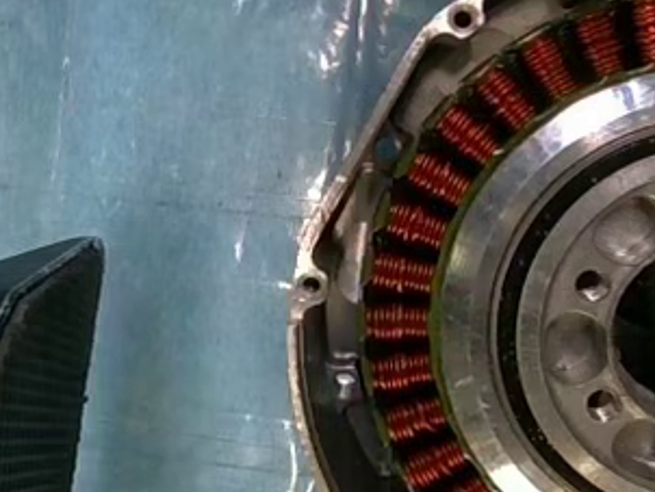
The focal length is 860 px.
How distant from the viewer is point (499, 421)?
10.5cm

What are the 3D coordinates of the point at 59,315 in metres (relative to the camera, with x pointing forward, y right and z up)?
(0.087, -0.027, -0.007)

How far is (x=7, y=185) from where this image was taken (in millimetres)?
135

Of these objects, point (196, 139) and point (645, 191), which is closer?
point (645, 191)

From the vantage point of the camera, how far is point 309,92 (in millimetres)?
131

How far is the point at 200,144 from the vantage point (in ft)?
0.436

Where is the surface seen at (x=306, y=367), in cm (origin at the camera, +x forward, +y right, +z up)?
(11.0, -0.3, -1.5)

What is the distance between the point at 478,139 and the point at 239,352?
2.21 inches

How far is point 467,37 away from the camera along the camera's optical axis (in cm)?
10.1

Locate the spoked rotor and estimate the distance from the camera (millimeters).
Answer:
(547, 315), 102 millimeters

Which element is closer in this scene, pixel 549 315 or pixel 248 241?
pixel 549 315

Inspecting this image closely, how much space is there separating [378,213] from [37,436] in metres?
0.048

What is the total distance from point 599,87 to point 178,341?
75 millimetres

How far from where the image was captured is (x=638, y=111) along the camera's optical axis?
9.8 centimetres

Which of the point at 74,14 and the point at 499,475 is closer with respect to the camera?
the point at 499,475

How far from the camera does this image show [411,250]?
10.6 centimetres

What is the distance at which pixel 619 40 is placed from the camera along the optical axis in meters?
0.098

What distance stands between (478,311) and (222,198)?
48mm
